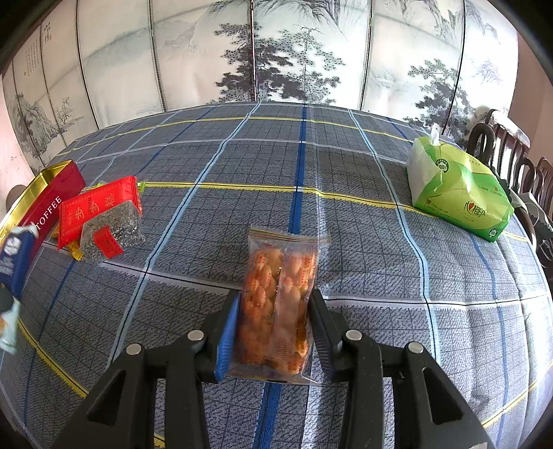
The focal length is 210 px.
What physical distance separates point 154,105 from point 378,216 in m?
1.18

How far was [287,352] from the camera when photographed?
93 millimetres

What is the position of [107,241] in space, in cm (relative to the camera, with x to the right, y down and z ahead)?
(-13.4, 0.2, 13.5)

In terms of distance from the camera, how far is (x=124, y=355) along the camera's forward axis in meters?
0.06

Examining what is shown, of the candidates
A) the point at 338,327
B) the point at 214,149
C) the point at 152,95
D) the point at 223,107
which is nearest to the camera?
the point at 338,327

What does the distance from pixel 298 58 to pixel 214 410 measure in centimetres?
101.4

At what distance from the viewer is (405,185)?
211 millimetres

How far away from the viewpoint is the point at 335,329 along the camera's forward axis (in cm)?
7.9

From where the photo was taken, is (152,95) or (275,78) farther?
(152,95)

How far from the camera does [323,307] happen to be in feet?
0.31

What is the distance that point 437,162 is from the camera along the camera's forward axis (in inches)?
6.07

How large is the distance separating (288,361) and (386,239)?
0.403ft

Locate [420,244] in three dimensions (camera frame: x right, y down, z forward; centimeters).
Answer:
(13.0, 0.4, 15.3)

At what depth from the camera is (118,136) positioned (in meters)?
0.36

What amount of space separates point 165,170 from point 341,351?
262mm

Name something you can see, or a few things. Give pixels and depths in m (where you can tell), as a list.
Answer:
- painted folding screen [277,61]: 0.652 m
- red packet [97,207]: 0.159 m
- green tissue pack [456,186]

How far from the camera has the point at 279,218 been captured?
0.564ft

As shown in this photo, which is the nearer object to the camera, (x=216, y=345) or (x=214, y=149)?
(x=216, y=345)
